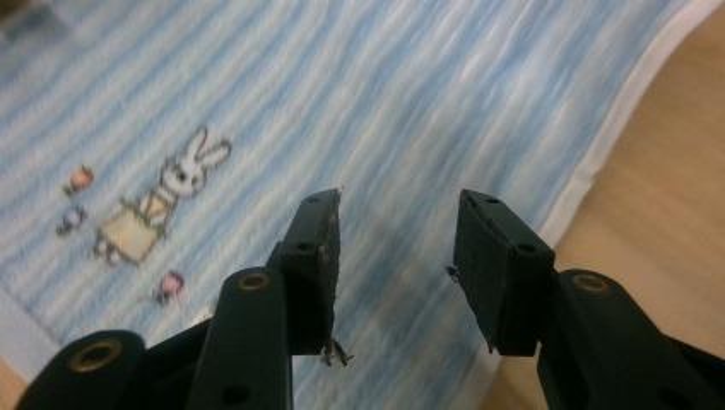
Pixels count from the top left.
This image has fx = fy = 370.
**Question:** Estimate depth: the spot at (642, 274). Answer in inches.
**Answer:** 4.8 inches

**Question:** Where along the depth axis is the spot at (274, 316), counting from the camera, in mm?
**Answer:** 61 millimetres

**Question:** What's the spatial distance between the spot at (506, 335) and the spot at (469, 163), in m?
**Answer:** 0.078 metres

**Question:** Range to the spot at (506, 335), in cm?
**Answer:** 7.5 centimetres

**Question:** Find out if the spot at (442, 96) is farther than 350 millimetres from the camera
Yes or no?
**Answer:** No

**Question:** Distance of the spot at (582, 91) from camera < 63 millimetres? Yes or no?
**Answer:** No

